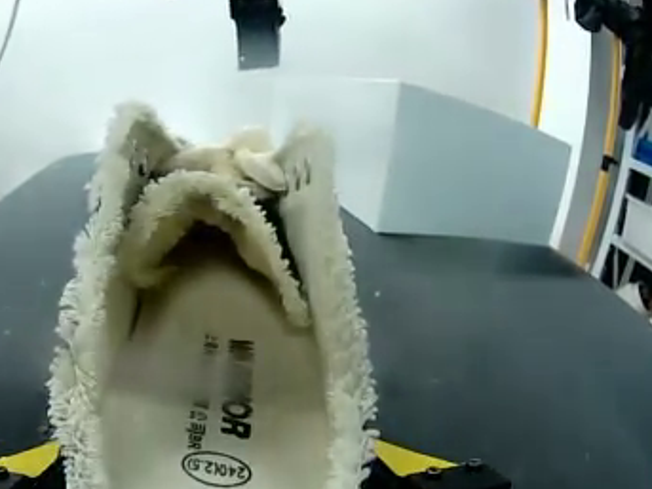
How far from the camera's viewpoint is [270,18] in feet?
0.630

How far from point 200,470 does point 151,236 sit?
0.071 m

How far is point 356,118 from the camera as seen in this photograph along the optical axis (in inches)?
15.82

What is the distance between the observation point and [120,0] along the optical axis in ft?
3.478

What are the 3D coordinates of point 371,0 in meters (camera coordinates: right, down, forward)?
(0.229, -0.907, 1.311)

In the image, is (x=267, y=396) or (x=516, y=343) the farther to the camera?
(x=516, y=343)

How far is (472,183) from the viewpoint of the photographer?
400mm

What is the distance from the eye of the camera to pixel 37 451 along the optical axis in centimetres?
7.3

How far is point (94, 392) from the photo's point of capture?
7.1 cm

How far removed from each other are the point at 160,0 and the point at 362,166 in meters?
1.155

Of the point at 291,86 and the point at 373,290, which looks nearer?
the point at 373,290

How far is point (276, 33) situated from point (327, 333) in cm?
16.7

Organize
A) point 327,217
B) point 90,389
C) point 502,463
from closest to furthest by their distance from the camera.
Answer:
point 90,389 < point 327,217 < point 502,463

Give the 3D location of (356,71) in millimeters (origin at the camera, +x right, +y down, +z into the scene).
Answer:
(146, -652, 1430)

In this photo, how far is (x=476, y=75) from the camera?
1.388 metres

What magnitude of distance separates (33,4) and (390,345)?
1.556m

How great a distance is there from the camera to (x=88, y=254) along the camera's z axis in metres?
0.087

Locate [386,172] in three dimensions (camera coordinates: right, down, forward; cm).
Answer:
(5.7, -6.5, 35.9)

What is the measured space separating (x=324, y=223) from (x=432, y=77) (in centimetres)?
151.6

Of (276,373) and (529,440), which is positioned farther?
(529,440)

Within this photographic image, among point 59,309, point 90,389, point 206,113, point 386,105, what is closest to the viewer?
point 90,389

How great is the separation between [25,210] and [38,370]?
10.03 inches

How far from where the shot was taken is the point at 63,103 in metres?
1.143
